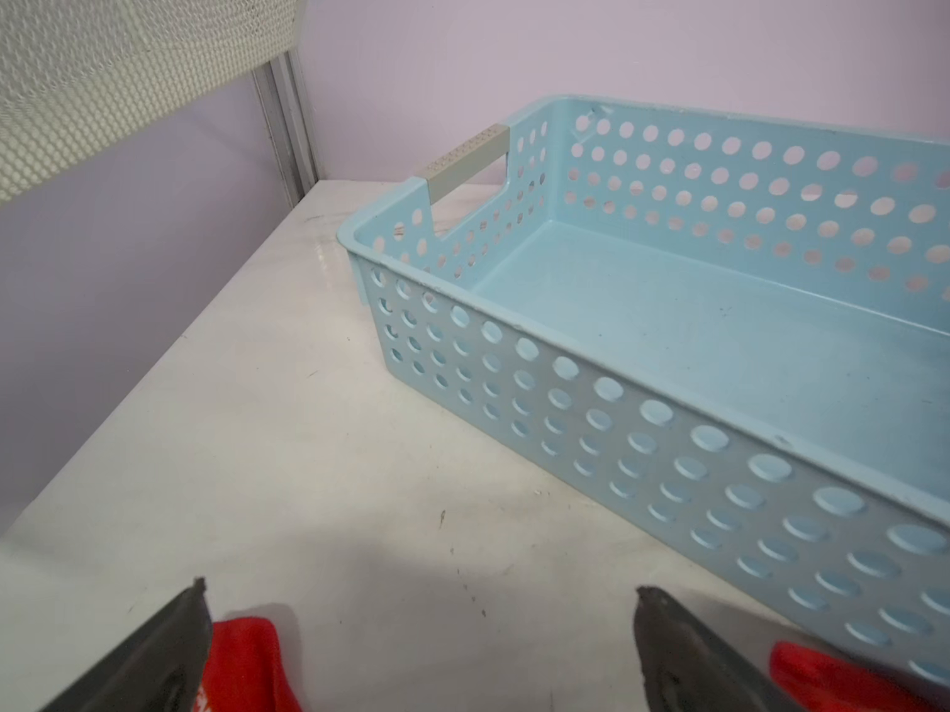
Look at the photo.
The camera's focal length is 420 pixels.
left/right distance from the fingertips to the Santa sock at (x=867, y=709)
Right: 5.3 in.
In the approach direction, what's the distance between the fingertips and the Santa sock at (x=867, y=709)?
0.4 in.
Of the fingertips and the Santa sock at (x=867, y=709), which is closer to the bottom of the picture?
The Santa sock at (x=867, y=709).
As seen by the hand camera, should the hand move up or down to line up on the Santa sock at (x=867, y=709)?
Down.
